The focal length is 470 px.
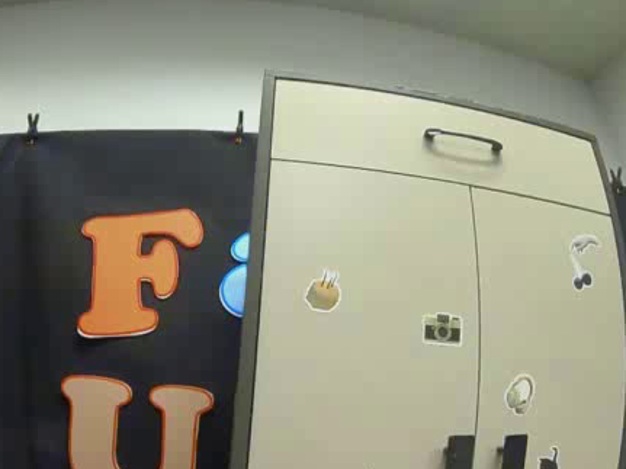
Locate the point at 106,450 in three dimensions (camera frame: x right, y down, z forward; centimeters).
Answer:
(-42.1, 50.1, 79.0)

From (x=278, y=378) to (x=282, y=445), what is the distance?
0.260 ft

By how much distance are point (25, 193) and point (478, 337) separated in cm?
105.5

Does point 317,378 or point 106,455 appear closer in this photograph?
point 317,378

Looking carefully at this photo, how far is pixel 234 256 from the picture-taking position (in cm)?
99.8

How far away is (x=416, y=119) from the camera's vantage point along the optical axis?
2.039ft

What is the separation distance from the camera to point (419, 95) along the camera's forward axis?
0.65m

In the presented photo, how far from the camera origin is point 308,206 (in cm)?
53.6

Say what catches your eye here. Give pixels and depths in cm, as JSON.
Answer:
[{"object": "shoe cabinet", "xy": [423, 404], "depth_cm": 46.3}]

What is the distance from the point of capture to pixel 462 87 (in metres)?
1.94

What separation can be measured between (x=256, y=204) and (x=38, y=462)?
826 millimetres

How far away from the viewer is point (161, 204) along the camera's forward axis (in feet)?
3.38

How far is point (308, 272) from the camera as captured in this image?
502 millimetres

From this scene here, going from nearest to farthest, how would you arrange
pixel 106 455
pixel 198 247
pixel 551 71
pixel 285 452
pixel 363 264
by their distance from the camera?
1. pixel 285 452
2. pixel 363 264
3. pixel 106 455
4. pixel 198 247
5. pixel 551 71

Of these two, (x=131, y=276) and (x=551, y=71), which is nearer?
(x=131, y=276)

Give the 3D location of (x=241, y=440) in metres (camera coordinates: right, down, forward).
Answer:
(-0.067, 0.232, 0.416)

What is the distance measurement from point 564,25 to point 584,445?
8.102 ft

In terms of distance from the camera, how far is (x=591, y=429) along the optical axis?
47.0 cm
